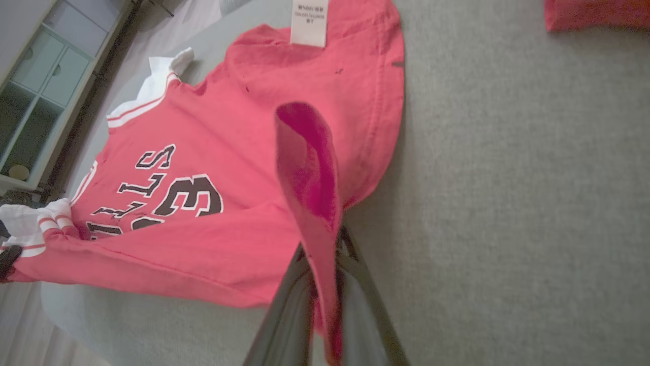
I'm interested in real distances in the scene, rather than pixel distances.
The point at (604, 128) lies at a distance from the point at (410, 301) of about 11.7 centimetres.
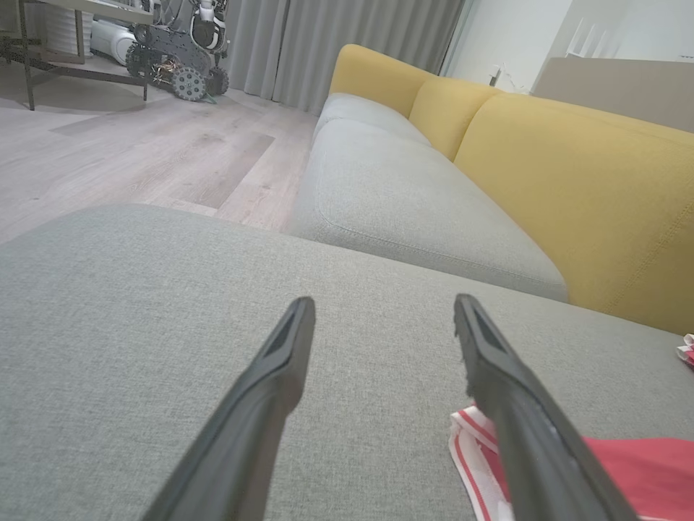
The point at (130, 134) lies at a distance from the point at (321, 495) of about 182.8 centimetres.
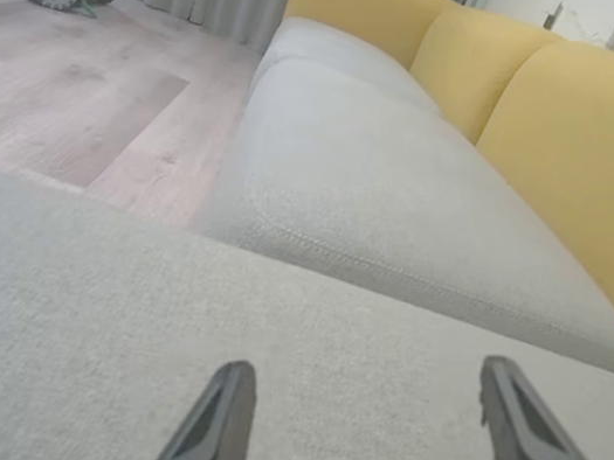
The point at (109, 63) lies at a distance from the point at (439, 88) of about 115.8 centimetres.
